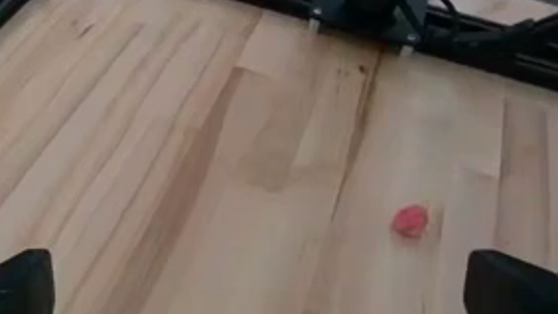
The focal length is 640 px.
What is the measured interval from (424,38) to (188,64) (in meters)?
0.275

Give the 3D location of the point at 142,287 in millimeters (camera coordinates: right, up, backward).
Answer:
(-103, -98, -473)

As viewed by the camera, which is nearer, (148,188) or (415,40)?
(148,188)

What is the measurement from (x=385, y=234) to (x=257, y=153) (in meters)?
0.136

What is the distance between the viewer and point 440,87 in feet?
2.373

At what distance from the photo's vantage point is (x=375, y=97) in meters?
0.691

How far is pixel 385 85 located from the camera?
0.708 metres

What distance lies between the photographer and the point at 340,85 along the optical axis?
693 mm

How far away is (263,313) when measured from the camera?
480mm

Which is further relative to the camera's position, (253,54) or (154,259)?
(253,54)

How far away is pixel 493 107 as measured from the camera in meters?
0.714

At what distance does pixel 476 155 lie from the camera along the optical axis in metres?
0.656

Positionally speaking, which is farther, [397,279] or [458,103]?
[458,103]

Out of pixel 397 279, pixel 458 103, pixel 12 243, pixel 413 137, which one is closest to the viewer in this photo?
pixel 12 243

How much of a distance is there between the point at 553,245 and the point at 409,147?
15.4 cm

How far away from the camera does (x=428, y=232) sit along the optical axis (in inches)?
22.42

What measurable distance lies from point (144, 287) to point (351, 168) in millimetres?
232

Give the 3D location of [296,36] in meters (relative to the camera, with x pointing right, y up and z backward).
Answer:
(0.018, 0.137, -0.742)

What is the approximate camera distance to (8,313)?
0.269 feet

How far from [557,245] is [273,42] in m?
0.353

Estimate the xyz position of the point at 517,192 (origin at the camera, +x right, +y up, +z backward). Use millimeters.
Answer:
(221, -34, -627)

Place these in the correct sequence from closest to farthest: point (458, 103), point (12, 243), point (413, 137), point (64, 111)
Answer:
point (12, 243) → point (64, 111) → point (413, 137) → point (458, 103)

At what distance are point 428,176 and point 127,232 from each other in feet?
0.946
